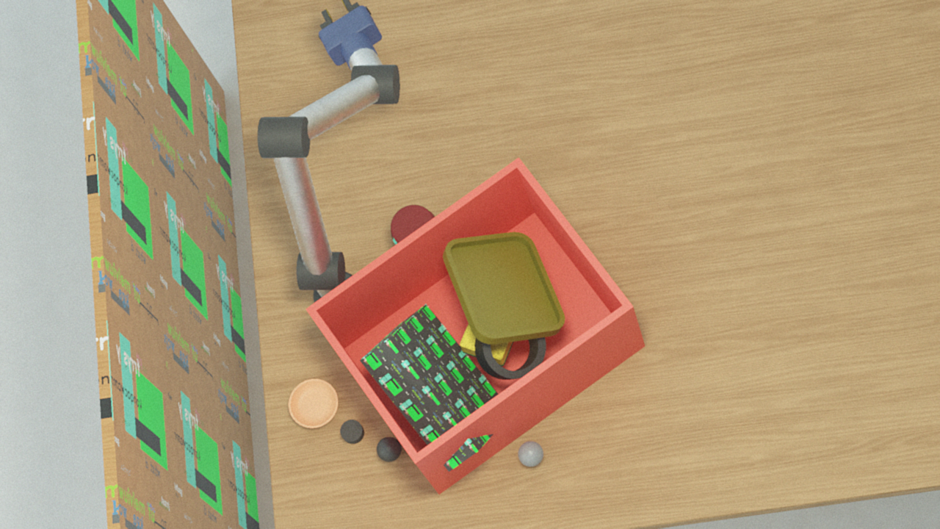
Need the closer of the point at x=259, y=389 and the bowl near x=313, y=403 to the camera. The bowl near x=313, y=403.
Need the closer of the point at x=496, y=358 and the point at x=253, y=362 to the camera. The point at x=496, y=358.
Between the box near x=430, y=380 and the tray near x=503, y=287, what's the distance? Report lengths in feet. About 0.6 feet.
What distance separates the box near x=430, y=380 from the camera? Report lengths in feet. About 11.9 feet.
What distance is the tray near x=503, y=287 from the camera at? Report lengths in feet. About 12.1 feet.
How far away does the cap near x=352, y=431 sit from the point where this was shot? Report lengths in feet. About 12.5 feet.
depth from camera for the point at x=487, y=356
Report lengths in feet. About 12.0 feet.
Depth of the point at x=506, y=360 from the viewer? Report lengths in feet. About 12.5 feet.
